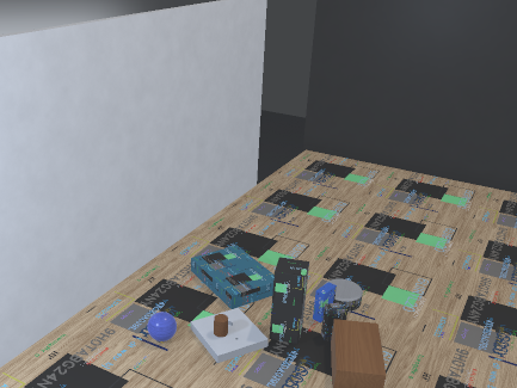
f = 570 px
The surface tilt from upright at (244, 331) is 90 degrees.
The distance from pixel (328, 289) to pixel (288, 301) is 5 inches.
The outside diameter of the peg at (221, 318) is 1 inch.
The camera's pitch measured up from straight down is 66 degrees.
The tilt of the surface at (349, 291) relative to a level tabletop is 1 degree.
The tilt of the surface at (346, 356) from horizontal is 0 degrees.
